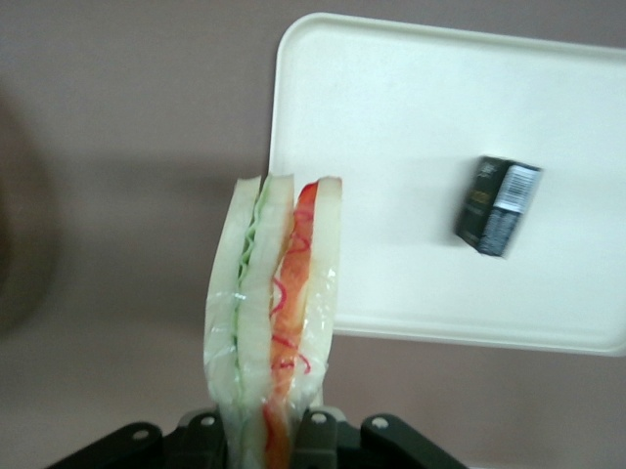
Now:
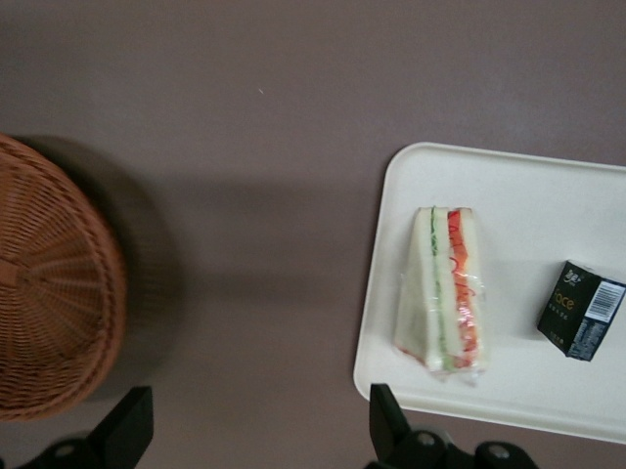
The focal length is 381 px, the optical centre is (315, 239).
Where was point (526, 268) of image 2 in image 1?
[441, 165]
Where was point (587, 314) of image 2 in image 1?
[498, 204]
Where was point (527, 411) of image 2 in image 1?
[447, 324]
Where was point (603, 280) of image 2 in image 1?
[515, 165]
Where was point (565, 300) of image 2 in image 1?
[478, 194]
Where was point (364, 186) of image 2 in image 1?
[254, 72]
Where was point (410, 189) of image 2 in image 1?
[308, 74]
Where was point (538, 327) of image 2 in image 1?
[455, 232]
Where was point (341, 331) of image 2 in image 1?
hidden
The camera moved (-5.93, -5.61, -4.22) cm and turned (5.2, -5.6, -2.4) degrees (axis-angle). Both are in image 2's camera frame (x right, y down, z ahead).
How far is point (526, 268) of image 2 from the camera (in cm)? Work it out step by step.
Match in image 1: (441, 165)
Lens distortion: small
Without the rotation = (441, 165) rotated by (-5.2, 5.6, 2.4) degrees = (484, 204)
Parallax in y = 204 - 268 = -64 px
Pixels from centre = 204 - 239 = -35 px
Depth = (focal length * move down - pixels from centre * move ahead) / parallax = (381 * (-5.61) - (-35) * (-4.22)) / (-64) = (-2137.41 - 147.7) / (-64) = -2285.11 / (-64) = 35.7 cm
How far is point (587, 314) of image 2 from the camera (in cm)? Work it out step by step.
Match in image 1: (498, 204)
Lens distortion: small
Without the rotation = (498, 204) rotated by (-5.2, 5.6, 2.4) degrees = (546, 247)
Parallax in y = 247 - 314 = -67 px
Pixels from centre = 247 - 239 = 8 px
Depth = (focal length * move down - pixels from centre * move ahead) / parallax = (381 * (-5.61) - 8 * (-4.22)) / (-67) = (-2137.41 - (-33.76)) / (-67) = -2103.65 / (-67) = 31.4 cm
